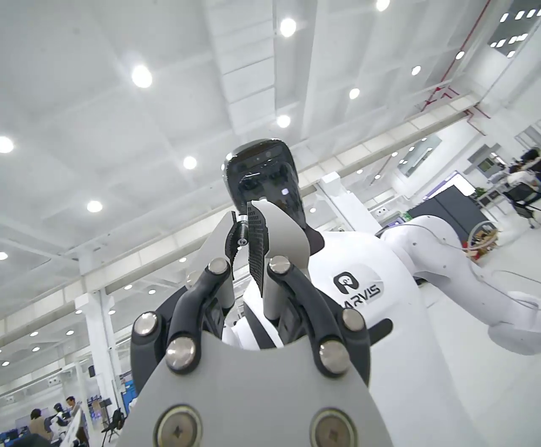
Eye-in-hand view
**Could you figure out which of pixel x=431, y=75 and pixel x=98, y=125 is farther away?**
Pixel x=431, y=75.

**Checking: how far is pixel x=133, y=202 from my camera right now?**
~378 centimetres.

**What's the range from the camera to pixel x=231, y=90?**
~301 centimetres.

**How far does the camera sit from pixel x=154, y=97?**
~263 centimetres.

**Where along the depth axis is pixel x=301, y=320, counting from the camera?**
~7 centimetres.

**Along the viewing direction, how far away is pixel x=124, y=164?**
~312 centimetres.

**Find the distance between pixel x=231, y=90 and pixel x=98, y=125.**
~186 centimetres.

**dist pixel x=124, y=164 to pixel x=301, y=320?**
~381 centimetres.

